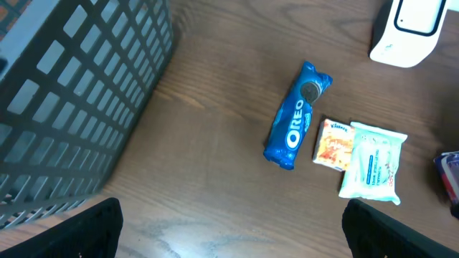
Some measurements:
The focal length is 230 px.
* **the blue biscuit packet @ (x=292, y=121) depth value (m):** 0.38
* **the blue biscuit packet @ (x=292, y=121) to the small orange packet @ (x=337, y=133) straight line (m):** 0.07
* **the small orange packet @ (x=337, y=133) width (real) (m):** 0.05
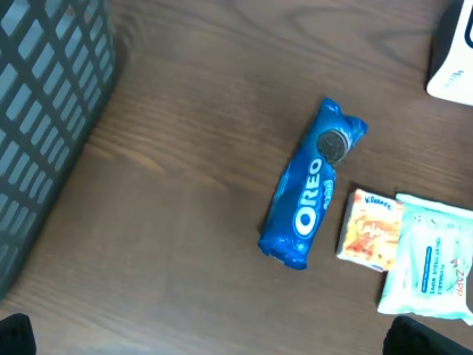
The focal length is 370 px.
* **the blue biscuit packet @ (x=301, y=197) depth value (m):** 0.38
* **the blue biscuit packet @ (x=301, y=197) to the small orange packet @ (x=372, y=220) straight line (m):** 0.07
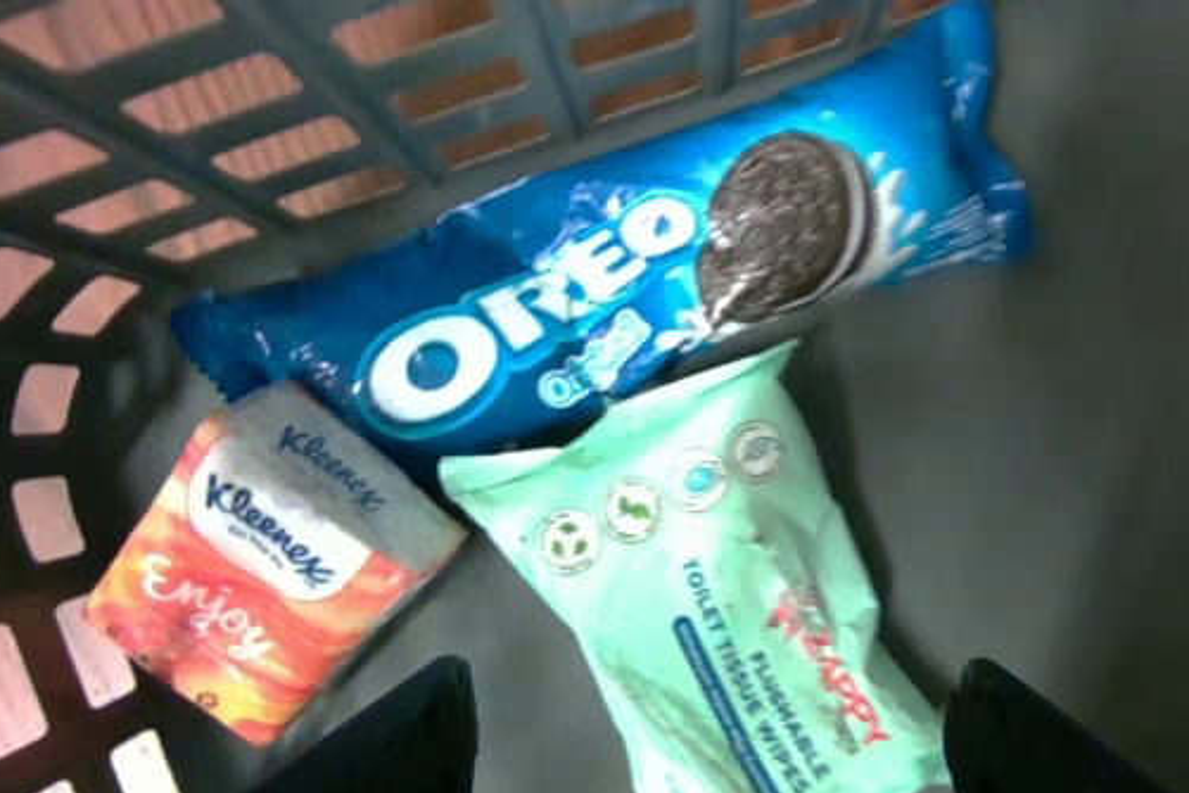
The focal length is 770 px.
* **the blue biscuit packet @ (x=841, y=188) depth value (m):** 0.18
* **the blue biscuit packet @ (x=841, y=188) to the small orange packet @ (x=288, y=542) straight line (m):** 0.14
